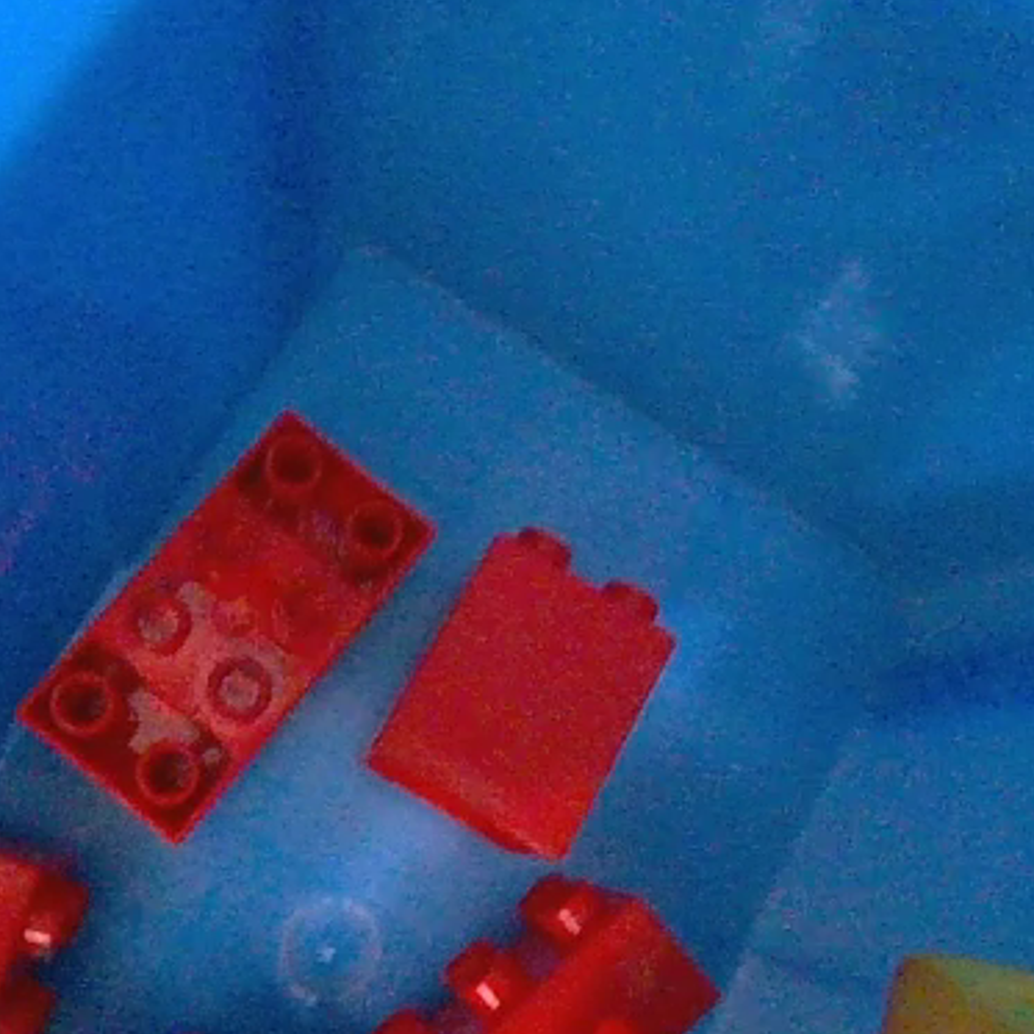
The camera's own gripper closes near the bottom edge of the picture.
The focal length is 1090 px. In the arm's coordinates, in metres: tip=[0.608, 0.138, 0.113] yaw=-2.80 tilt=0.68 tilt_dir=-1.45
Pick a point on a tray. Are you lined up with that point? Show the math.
Tray: pixel (860, 267)
Going straight down, the gripper lands at: (344, 929)
Offset right in the image ≈ 0.057 m
Offset up in the image ≈ 0.082 m
Image right, in the arm's axes = (cos(yaw), sin(yaw)) = (cos(-2.80), sin(-2.80)) = (-0.942, -0.335)
Image up, in the arm's axes = (-sin(yaw), cos(yaw)) = (0.335, -0.942)
Move = offset right · image right + offset up · image up = 0.057 · (-0.942, -0.335) + 0.082 · (0.335, -0.942) = (-0.026, -0.096) m
New position = tip + move = (0.608, 0.138) + (-0.026, -0.096) = (0.582, 0.042) m
Length of the move = √((-0.026)² + (-0.096)²) = 0.099 m
Lined up (within 0.02 m)? 0.099 ≥ 0.02, so no
